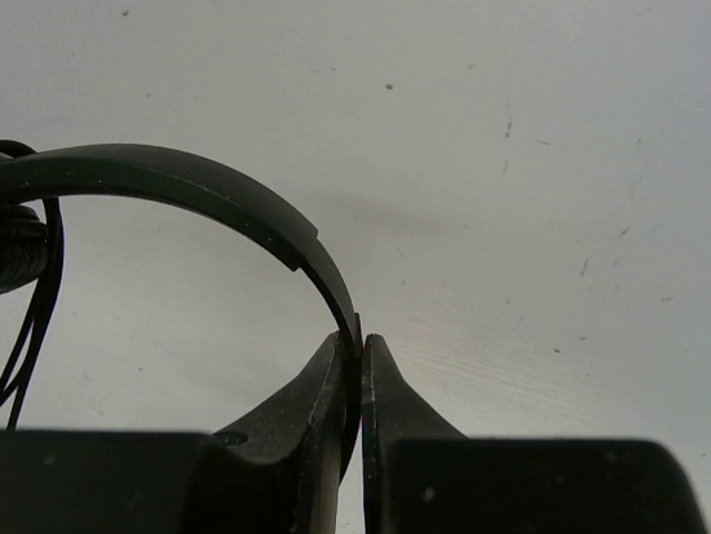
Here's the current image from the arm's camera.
Check if the headband near [171, 173] is closer to camera than the spot at [499, 75].
Yes
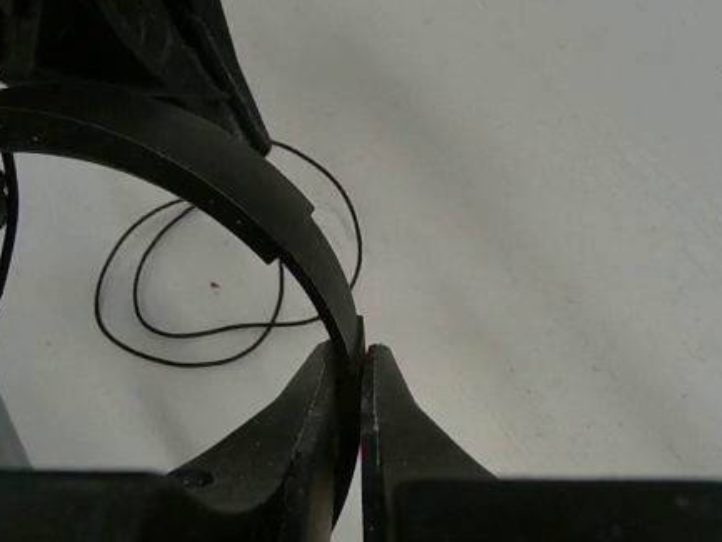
Check if the headband near [207, 170] is closer to camera than the spot at [224, 319].
Yes
